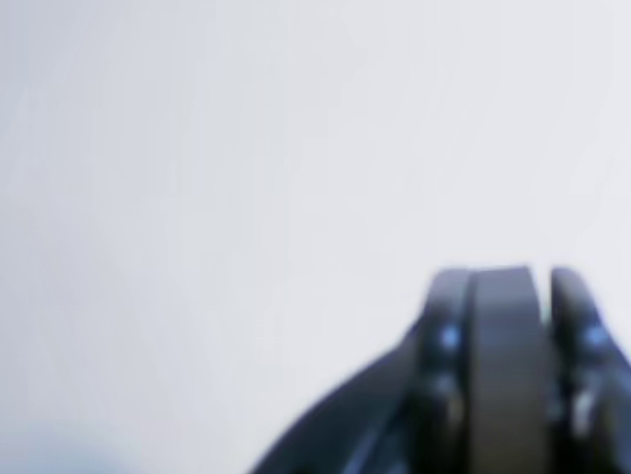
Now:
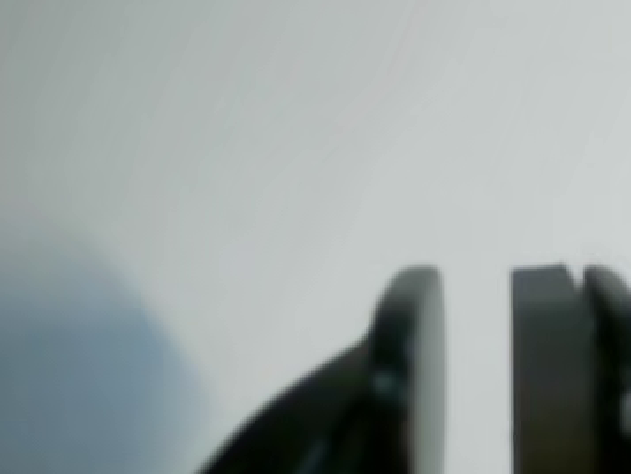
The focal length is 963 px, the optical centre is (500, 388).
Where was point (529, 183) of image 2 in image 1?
[309, 86]
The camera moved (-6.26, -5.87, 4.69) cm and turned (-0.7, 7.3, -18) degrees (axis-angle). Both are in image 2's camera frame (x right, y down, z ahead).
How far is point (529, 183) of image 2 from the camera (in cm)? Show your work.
In image 1: (309, 86)
Lens distortion: small
With the camera's turn undone = (309, 86) rotated by (0.7, -7.3, 18) degrees = (288, -1)
Disparity in x = 288 − 529 = -241 px
Pixels from centre = 288 − 500 = -212 px
Depth = (focal length × move right − pixels from centre × move ahead) ÷ disparity = (963 × (-6.26) − (-212) × 4.69) ÷ (-241) = (-6028.38 − (-994.28)) ÷ (-241) = -5034.1 ÷ (-241) = 20.9 cm
